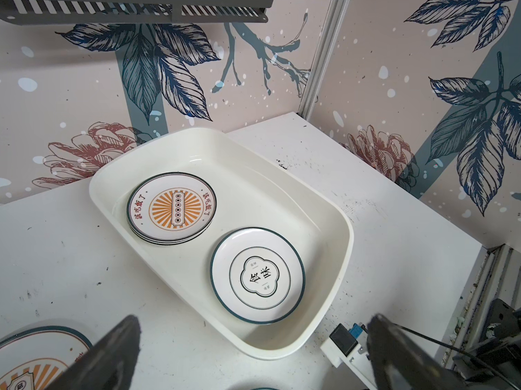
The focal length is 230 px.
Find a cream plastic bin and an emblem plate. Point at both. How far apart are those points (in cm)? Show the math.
Cream plastic bin: at (336, 212), depth ≈ 47.9 cm
Emblem plate: at (258, 274), depth ≈ 45.1 cm
Gap in the image plane ≈ 19.4 cm
Depth gap = 47.9 − 45.1 = 2.8 cm
Straight-line distance = √(gap in the image plane² + depth gap²) = √(19.4² + 2.8²) = 19.6 cm
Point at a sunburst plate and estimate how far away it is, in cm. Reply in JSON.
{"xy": [15, 366], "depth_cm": 31.2}
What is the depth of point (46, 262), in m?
0.408
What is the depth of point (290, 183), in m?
0.530
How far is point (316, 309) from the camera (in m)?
0.359
